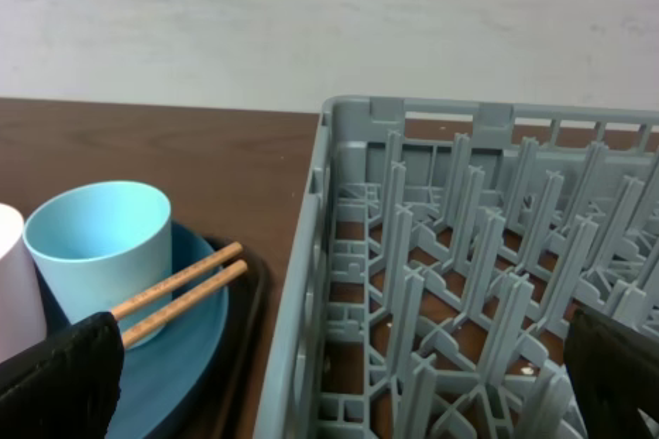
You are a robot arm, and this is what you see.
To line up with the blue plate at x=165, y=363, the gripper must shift left.
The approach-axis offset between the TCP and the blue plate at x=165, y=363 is 0.13 metres.
